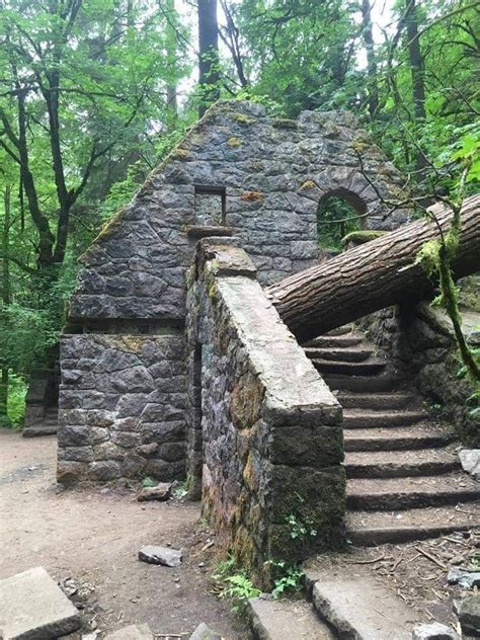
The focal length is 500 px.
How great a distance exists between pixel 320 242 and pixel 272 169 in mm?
2604

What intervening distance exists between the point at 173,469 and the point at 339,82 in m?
8.30

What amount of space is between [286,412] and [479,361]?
61.6 inches

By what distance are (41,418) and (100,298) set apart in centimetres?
568

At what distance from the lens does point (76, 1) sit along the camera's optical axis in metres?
11.9

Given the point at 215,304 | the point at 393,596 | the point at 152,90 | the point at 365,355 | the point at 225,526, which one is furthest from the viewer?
the point at 152,90

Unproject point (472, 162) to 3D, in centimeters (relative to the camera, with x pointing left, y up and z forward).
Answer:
(-102, 69, 218)

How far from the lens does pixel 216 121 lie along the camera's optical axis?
6.60 m

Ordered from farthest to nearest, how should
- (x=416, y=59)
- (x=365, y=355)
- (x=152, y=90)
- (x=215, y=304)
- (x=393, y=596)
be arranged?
(x=152, y=90) → (x=416, y=59) → (x=365, y=355) → (x=215, y=304) → (x=393, y=596)

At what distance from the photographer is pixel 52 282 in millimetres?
11219

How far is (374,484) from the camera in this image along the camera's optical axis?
3.17 m

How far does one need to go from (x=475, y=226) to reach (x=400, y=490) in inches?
100

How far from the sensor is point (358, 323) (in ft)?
18.7

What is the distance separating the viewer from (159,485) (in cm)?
539

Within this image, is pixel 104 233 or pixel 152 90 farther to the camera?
pixel 152 90

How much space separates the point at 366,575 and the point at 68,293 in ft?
31.2

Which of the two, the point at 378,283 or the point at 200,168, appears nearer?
the point at 378,283

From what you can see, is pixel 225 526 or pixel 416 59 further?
pixel 416 59

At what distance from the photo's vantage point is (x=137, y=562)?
3.60 m

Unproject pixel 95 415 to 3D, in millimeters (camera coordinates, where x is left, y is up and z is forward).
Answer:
(1663, -1103, 5719)

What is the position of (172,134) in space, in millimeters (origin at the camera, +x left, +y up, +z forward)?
(1546, 4265, 11391)

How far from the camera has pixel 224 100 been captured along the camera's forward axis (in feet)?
21.9

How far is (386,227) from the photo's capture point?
6.96 meters
